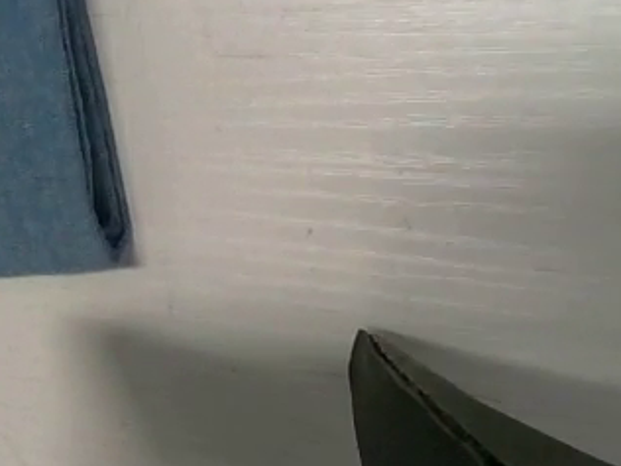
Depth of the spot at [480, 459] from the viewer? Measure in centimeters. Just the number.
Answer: 9.0
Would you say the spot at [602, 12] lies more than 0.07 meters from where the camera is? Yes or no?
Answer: Yes
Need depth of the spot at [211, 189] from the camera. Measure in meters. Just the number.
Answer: 0.155
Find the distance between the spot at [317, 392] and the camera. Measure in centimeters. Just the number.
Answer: 15.8
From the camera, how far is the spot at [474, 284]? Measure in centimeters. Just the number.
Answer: 14.4
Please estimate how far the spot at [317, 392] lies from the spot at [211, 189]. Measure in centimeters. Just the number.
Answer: 4.7
